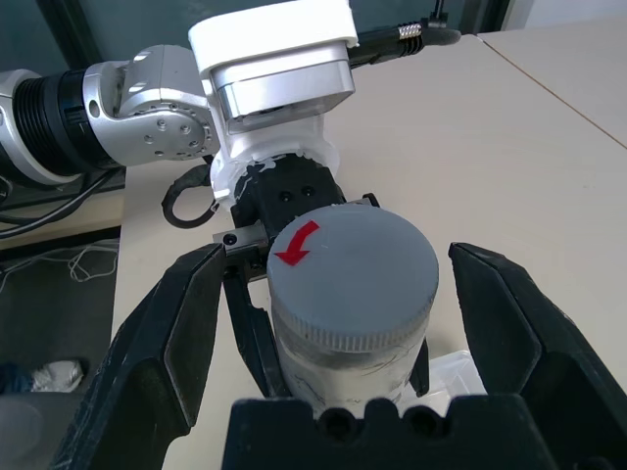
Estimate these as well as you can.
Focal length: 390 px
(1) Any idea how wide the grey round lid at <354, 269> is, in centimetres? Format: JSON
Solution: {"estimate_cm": 4.7}
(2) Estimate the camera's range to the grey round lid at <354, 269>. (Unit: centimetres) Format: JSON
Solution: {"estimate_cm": 10.9}
